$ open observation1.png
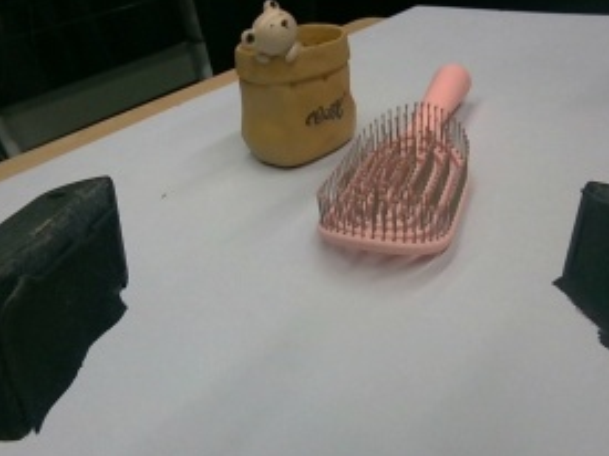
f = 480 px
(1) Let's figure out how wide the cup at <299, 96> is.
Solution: 75 millimeters
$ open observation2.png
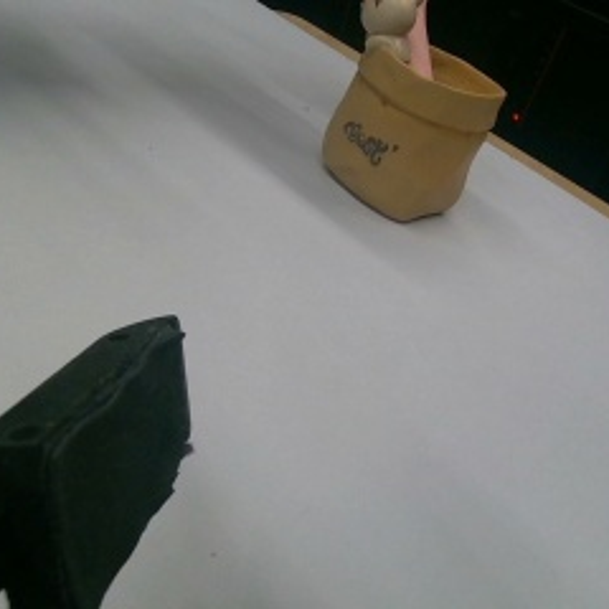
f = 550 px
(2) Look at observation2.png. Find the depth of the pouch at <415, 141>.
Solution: 276 millimeters
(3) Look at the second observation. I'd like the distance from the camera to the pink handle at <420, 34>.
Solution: 286 millimeters
